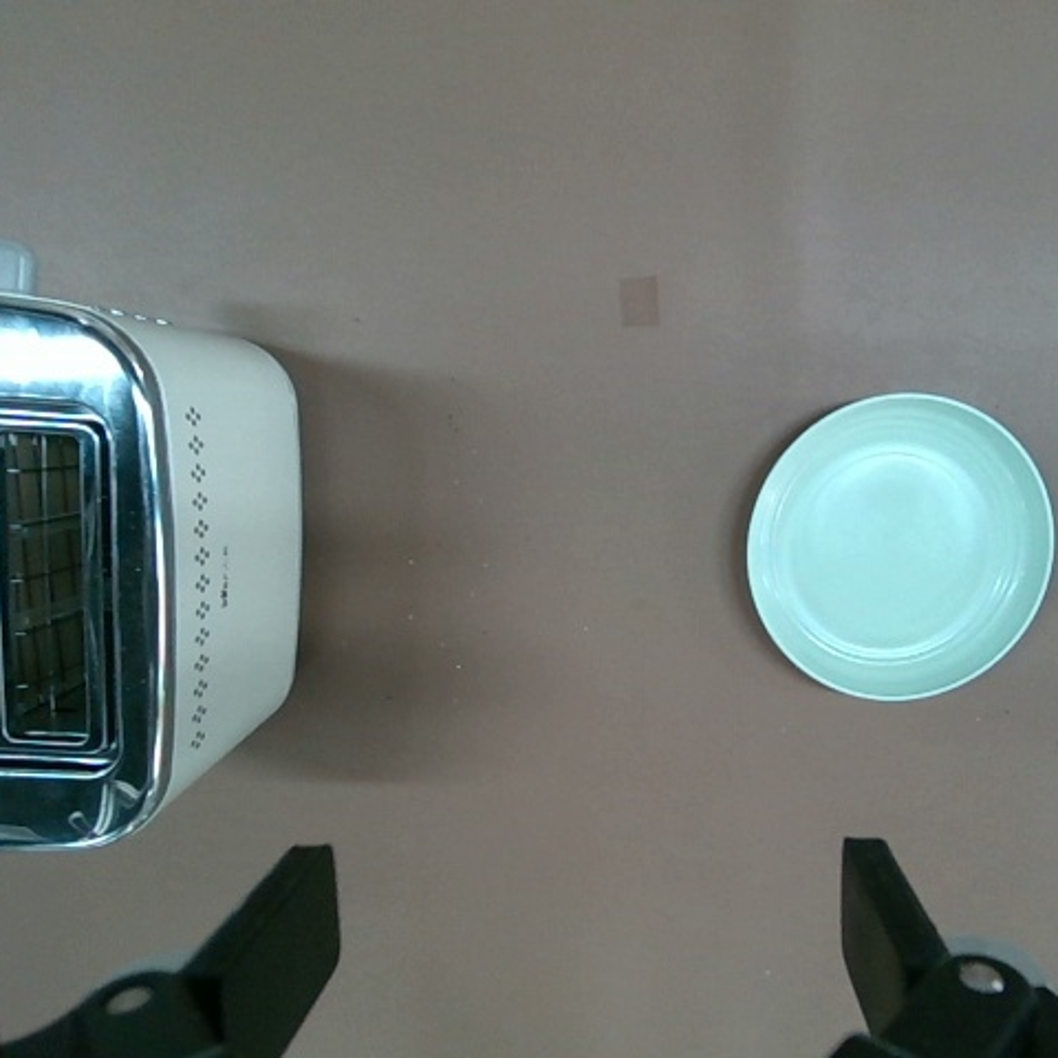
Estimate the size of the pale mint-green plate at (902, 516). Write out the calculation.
True size ≈ 19.9 cm
Edges: (900, 395), (900, 699)
Size in pixels = 699 - 395 = 304 px
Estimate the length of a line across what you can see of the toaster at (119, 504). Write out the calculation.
True size ≈ 23.7 cm
Edges: (119, 314), (119, 838)
Size in pixels = 838 - 314 = 524 px
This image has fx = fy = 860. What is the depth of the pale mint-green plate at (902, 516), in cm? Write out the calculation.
Depth = focal length × true size / size in pixels = 860 × 19.9 / 304 = 56.3 cm
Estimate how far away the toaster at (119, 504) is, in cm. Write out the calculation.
Depth = focal length × true size / size in pixels = 860 × 23.7 / 524 = 38.9 cm
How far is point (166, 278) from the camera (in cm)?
52.4
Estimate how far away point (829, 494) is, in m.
0.551
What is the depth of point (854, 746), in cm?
58.6
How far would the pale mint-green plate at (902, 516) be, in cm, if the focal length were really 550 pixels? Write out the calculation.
Depth = focal length × true size / size in pixels = 550 × 19.9 / 304 = 36.0 cm
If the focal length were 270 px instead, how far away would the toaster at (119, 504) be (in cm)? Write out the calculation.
Depth = focal length × true size / size in pixels = 270 × 23.7 / 524 = 12.2 cm
